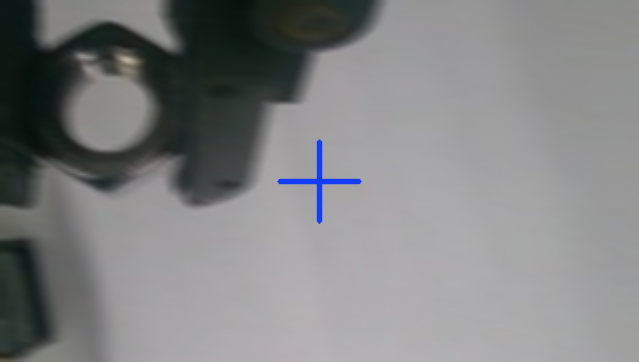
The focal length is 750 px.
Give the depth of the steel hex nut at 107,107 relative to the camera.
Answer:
18.3 cm
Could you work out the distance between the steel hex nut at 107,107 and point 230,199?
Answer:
3.9 cm
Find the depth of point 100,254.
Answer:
18.1 cm
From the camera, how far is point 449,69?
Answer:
18.9 cm
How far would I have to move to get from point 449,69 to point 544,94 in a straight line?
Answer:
2.3 cm
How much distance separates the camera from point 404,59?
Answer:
18.9 cm
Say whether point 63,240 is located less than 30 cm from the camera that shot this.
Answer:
Yes
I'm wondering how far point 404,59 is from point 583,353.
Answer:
8.0 cm
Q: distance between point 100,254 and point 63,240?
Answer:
1.0 cm
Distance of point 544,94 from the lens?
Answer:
19.0 cm
